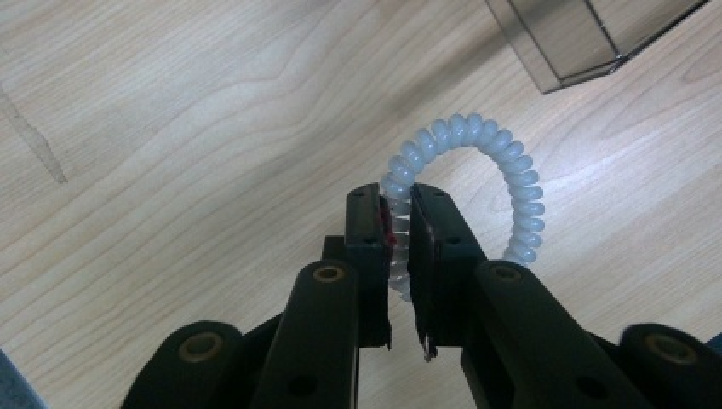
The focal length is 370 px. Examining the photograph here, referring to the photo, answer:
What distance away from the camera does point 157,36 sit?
0.604 feet

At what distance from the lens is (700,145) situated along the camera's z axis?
0.192 m

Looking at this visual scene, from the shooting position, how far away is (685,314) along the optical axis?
7.85 inches

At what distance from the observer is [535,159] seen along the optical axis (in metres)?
0.191

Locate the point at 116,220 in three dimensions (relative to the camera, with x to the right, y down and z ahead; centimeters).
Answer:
(-12.7, 0.8, 19.0)

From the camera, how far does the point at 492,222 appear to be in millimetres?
193

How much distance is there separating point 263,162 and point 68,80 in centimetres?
10.6

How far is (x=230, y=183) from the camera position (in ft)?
0.623

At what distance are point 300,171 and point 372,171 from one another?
0.037 m

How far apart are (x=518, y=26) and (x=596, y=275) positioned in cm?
14.2

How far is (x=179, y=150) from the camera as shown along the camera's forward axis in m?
0.188

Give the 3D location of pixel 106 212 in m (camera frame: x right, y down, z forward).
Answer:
(-0.132, 0.004, 0.190)

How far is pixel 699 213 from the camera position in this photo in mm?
195

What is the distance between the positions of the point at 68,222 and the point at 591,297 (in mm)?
278
